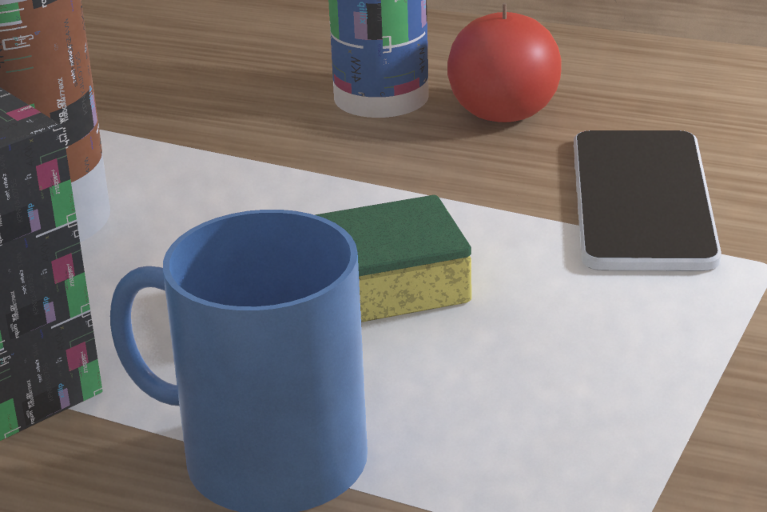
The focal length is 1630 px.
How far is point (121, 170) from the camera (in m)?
1.038
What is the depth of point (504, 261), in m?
0.926
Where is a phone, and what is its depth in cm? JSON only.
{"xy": [643, 202], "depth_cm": 96.2}
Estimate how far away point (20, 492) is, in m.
0.764
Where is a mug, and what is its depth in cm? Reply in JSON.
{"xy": [260, 363], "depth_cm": 70.0}
